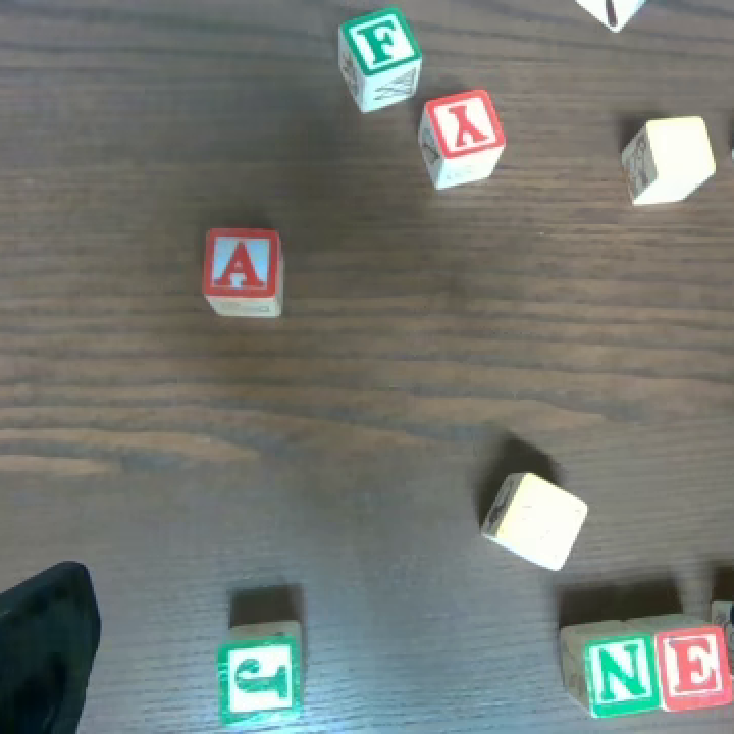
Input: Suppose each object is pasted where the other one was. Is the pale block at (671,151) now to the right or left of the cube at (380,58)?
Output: Left.
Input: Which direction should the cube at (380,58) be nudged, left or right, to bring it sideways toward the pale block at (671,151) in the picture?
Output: Right.
